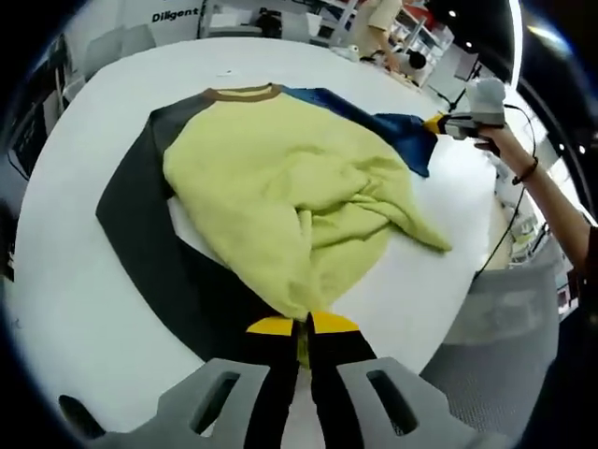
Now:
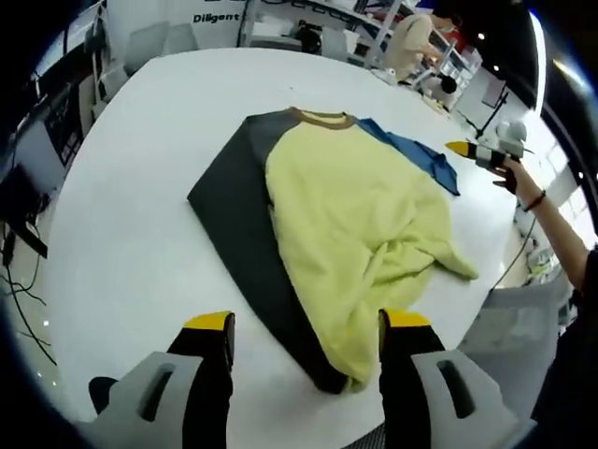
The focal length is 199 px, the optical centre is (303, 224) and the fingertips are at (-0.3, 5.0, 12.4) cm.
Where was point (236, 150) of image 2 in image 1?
[138, 149]
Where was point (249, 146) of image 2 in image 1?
[150, 141]
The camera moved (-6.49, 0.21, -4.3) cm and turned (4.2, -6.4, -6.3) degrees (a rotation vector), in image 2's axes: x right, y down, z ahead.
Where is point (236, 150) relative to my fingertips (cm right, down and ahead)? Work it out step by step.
Match in image 1: (138, 149)
Lens distortion: too large to triangulate
Depth ≈ 22.9 cm
Right of the camera ≈ -8.4 cm
Down from the camera ≈ -9.4 cm
From the fingertips = (right, down, depth) - fingertips = (-8.4, -9.4, 22.9) - (-0.3, 5.0, 12.4) = (-8.1, -14.4, 10.5) cm
Between the fingers? no
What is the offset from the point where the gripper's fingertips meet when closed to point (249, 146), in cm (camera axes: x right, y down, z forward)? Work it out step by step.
Match in image 1: (150, 141)
Lens distortion: too large to triangulate
Depth ≈ 23.8 cm
Right of the camera ≈ -7.1 cm
Down from the camera ≈ -10.1 cm
From the fingertips = (right, down, depth) - fingertips = (-7.1, -10.1, 23.8) - (-0.3, 5.0, 12.4) = (-6.8, -15.1, 11.4) cm
Between the fingers? no
